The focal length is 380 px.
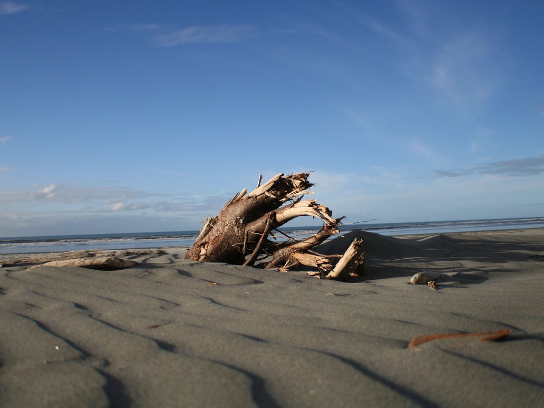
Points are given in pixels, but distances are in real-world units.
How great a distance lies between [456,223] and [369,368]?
38649 mm

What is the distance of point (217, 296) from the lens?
2.94m

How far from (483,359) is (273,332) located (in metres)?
0.94

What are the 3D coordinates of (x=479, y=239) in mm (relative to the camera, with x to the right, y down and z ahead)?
(4350, 746, 7765)

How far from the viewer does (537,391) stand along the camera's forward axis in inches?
49.5

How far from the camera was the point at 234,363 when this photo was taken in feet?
5.00

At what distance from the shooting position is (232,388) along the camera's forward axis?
1.32 metres

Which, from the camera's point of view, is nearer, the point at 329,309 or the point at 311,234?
the point at 329,309

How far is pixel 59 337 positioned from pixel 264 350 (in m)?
1.10

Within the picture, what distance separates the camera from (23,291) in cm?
312

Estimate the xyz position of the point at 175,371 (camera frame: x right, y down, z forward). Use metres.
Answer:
(-0.37, 0.66, 1.47)

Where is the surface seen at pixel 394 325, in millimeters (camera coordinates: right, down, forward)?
(652, 647, 1982)

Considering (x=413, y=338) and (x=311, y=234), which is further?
(x=311, y=234)

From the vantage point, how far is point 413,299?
2811 mm

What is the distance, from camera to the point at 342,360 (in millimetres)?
1499

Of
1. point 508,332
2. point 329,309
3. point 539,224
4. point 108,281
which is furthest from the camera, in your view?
point 539,224

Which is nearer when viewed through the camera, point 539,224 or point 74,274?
point 74,274

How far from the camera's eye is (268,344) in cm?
172

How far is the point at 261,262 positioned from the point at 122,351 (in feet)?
12.1

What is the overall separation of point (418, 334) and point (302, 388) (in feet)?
2.59

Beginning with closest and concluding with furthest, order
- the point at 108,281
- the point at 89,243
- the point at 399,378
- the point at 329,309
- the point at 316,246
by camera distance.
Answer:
the point at 399,378
the point at 329,309
the point at 108,281
the point at 316,246
the point at 89,243

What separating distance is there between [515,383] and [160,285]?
276 cm

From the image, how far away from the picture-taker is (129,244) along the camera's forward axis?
59.3ft
